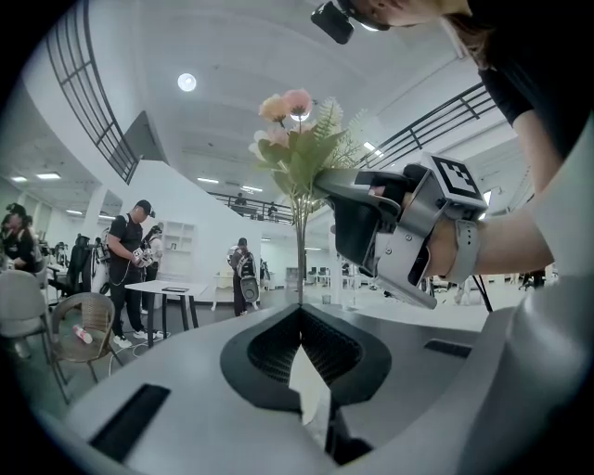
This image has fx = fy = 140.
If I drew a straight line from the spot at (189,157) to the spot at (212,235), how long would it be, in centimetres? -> 493.6
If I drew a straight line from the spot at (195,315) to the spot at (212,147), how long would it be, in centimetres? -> 632.7
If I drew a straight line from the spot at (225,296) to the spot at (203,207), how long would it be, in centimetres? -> 222.3
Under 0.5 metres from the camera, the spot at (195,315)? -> no
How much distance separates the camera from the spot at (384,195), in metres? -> 0.125
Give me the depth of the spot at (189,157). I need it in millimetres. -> 4954
